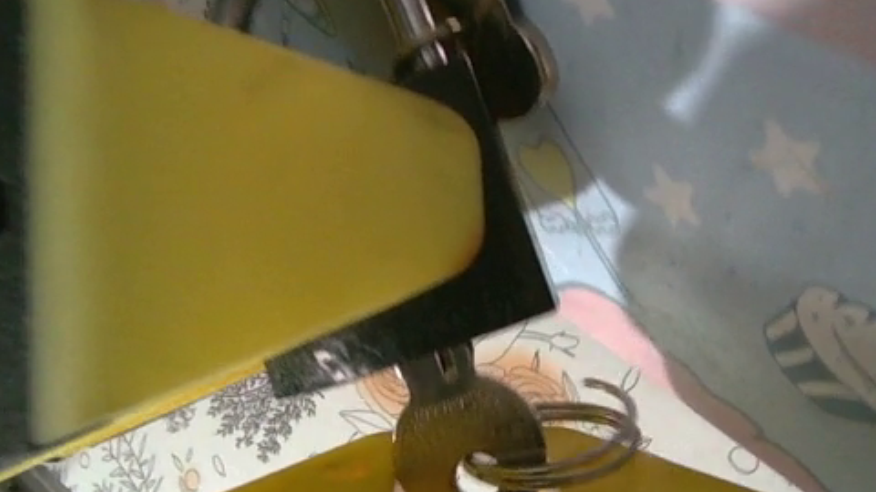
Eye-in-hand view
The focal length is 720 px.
1. Down or up — which way should the gripper shift in the frame to retreat from the key at x=460, y=456?
Down.
2. In a straight line, is the padlock at x=488, y=277 within 2 centimetres of where the gripper's fingertips are?
No.
